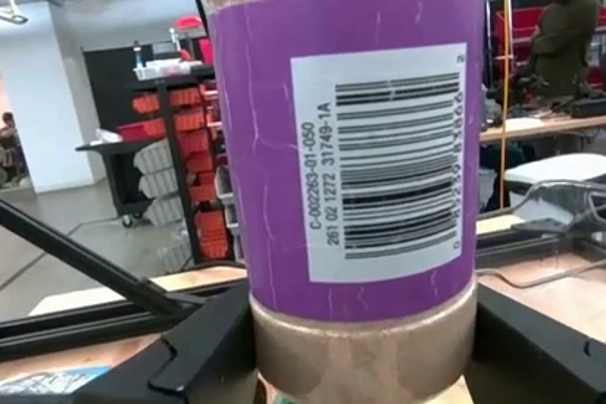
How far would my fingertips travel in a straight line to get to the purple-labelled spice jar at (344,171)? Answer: I estimate 4.6 centimetres.
